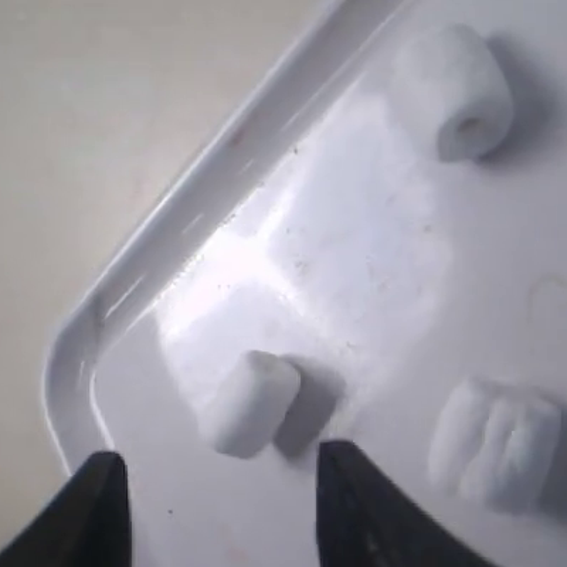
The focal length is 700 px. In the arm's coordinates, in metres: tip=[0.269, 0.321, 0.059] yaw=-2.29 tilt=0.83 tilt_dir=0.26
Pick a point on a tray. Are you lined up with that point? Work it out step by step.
Tray: pixel (401, 272)
Going straight down, the gripper lands at: (405, 463)
Gap right in the picture ~ 0.000 m
Gap up in the picture ~ 0.046 m
Picture right, in the arm's axes = (cos(yaw), sin(yaw)) = (cos(-2.29), sin(-2.29)) = (-0.659, -0.752)
Picture up, in the arm's axes = (-sin(yaw), cos(yaw)) = (0.752, -0.659)
Move = gap right * picture right + gap up * picture up = 0.000 * (-0.659, -0.752) + 0.046 * (0.752, -0.659) = (0.035, -0.030) m
Target = tip + move = (0.269, 0.321) + (0.035, -0.030) = (0.304, 0.291) m
Distance to move = sqrt(0.035**2 + (-0.030)**2) = 0.046 m
Lined up (within 0.02 m)? 0.046 >= 0.02, so no
